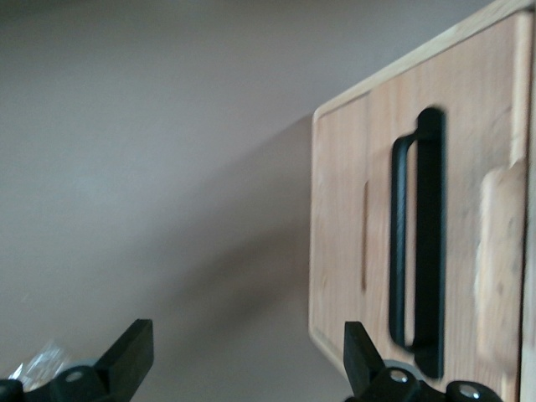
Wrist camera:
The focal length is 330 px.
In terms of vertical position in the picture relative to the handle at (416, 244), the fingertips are further down.
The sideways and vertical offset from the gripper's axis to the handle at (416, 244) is 12.6 cm right and 0.7 cm up.
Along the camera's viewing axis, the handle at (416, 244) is 25.1 cm out.
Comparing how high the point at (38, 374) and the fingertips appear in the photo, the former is lower.
